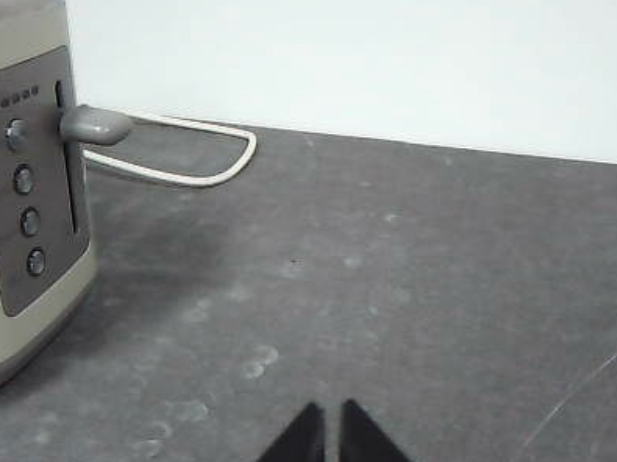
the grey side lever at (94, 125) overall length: 3.2 cm
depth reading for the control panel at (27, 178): 32.3 cm
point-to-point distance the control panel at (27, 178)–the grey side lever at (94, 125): 4.0 cm
